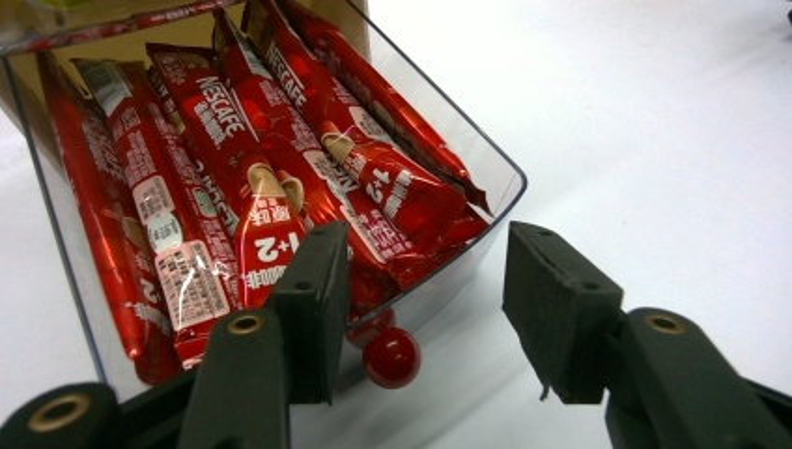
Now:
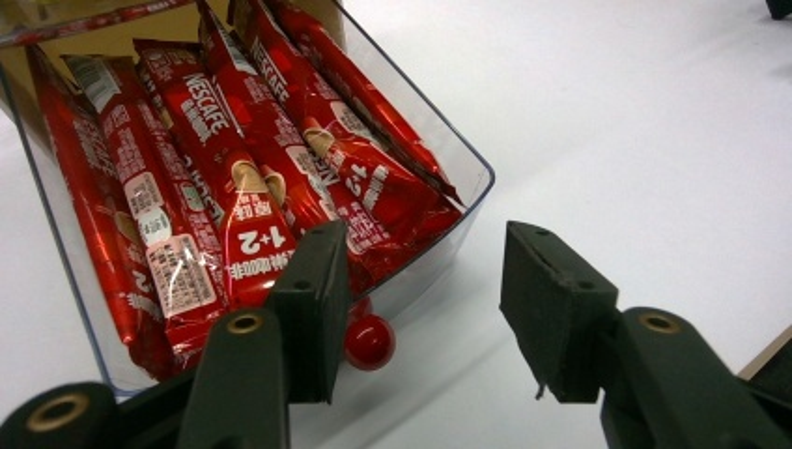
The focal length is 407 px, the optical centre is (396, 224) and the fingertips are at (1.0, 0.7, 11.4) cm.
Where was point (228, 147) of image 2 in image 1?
[244, 150]
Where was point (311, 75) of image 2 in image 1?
[328, 80]
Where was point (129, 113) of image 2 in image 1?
[140, 116]
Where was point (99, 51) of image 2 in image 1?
[111, 56]
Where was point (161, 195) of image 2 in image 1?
[172, 200]
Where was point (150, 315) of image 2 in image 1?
[158, 327]
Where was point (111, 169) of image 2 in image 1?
[119, 173]
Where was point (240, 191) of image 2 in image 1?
[256, 195]
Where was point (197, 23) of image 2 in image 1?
[210, 29]
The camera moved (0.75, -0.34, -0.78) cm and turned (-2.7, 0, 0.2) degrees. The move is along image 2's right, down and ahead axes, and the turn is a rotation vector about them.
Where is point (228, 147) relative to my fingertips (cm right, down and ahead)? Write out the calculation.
Match in image 1: (244, 150)
Lens distortion: small
Corrected for the turn = (244, 150) rotated by (2.7, 0, -0.2) degrees = (242, 131)
Parallax in y = 131 - 147 = -16 px
Pixels from centre = 131 - 224 = -93 px
Depth = (focal length * move down - pixels from centre * move ahead) / parallax = (407 * (-0.34) - (-93) * (-0.78)) / (-16) = (-138.38 - 72.54) / (-16) = -210.92 / (-16) = 13.2 cm
Right of the camera = (x - centre x) * depth / focal length = (228 - 396) * 13.2 / 407 = -5.4 cm
Down from the camera = (y - centre y) * depth / focal length = (147 - 224) * 13.2 / 407 = -2.5 cm
From the fingertips = (right, down, depth) - fingertips = (-5.4, -2.5, 13.2) - (1.0, 0.7, 11.4) = (-6.4, -3.2, 1.8) cm
If I closed now, would that point be between the fingertips? no
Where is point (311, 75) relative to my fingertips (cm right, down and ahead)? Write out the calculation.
Match in image 1: (328, 80)
Lens distortion: small
Corrected for the turn = (328, 80) rotated by (2.7, 0, -0.2) degrees = (326, 58)
Parallax in y = 58 - 75 = -17 px
Pixels from centre = 58 - 224 = -166 px
Depth = (focal length * move down - pixels from centre * move ahead) / parallax = (407 * (-0.34) - (-166) * (-0.78)) / (-17) = (-138.38 - 129.48) / (-17) = -267.86 / (-17) = 15.8 cm
Right of the camera = (x - centre x) * depth / focal length = (311 - 396) * 15.8 / 407 = -3.3 cm
Down from the camera = (y - centre y) * depth / focal length = (75 - 224) * 15.8 / 407 = -5.8 cm
From the fingertips = (right, down, depth) - fingertips = (-3.3, -5.8, 15.8) - (1.0, 0.7, 11.4) = (-4.3, -6.5, 4.4) cm
If I closed now, would that point be between the fingertips? no
